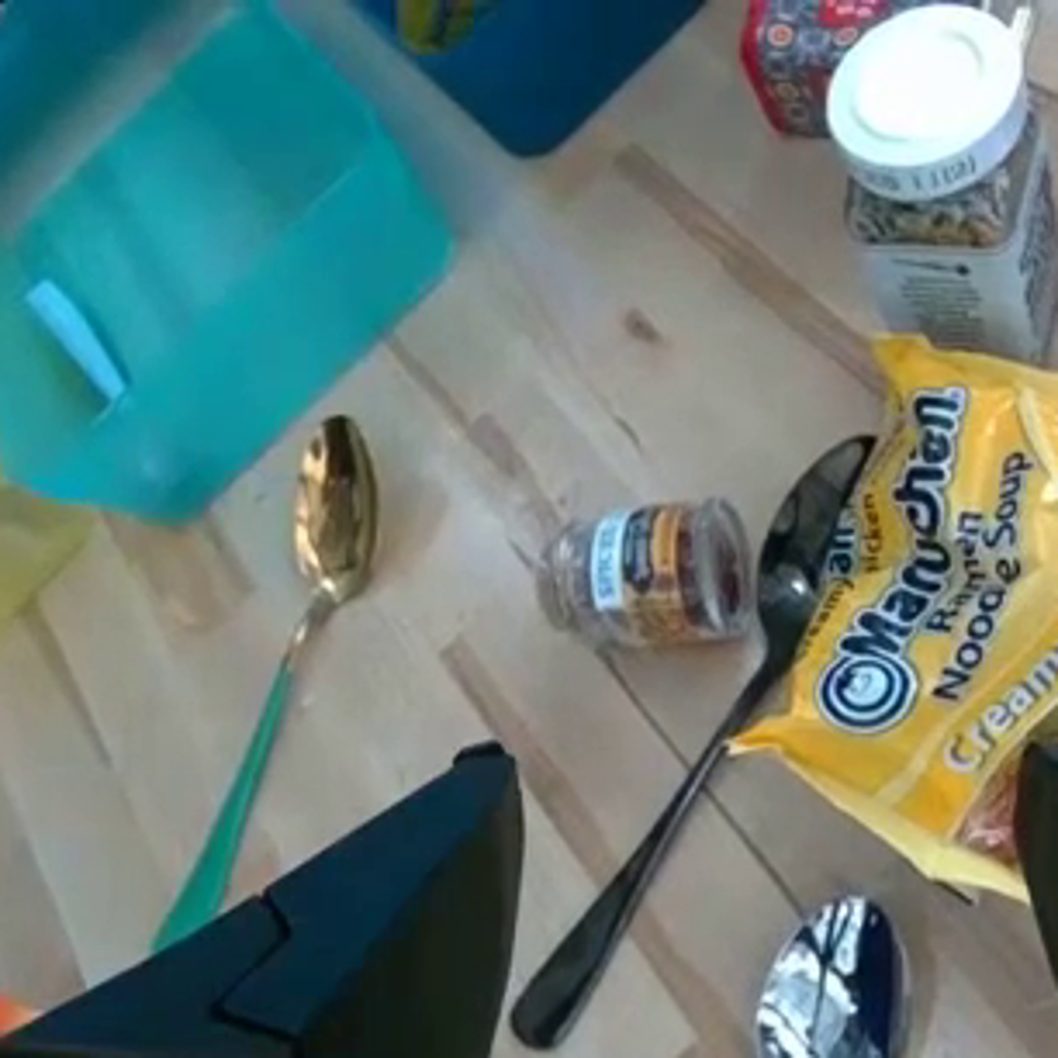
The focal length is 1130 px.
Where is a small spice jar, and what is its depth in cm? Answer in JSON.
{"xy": [928, 105], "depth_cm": 25.1}
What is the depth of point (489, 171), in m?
0.45
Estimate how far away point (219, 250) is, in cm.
49.9
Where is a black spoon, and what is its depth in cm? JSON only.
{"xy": [790, 568], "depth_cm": 32.2}
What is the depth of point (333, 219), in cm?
38.8
